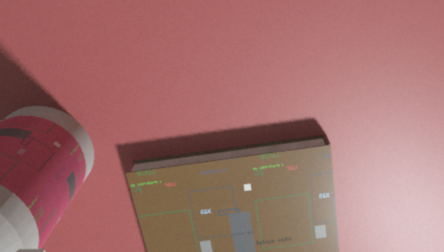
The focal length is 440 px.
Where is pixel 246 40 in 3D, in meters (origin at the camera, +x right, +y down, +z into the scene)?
(0.013, -0.047, 0.243)

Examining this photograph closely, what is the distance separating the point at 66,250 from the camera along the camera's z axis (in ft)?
0.992

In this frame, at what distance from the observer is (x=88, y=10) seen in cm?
24.0

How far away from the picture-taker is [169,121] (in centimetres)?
26.3

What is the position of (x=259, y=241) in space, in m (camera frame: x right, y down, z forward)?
(0.023, 0.072, 0.277)

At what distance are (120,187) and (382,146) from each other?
0.165 meters

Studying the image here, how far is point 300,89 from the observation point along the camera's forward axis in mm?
252

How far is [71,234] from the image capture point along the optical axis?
0.297 metres

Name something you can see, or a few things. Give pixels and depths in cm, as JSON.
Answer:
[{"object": "book", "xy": [243, 232], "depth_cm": 27.4}]

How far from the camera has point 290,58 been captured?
246 millimetres

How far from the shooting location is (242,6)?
0.773 feet

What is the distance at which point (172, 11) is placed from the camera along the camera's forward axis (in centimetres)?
23.8
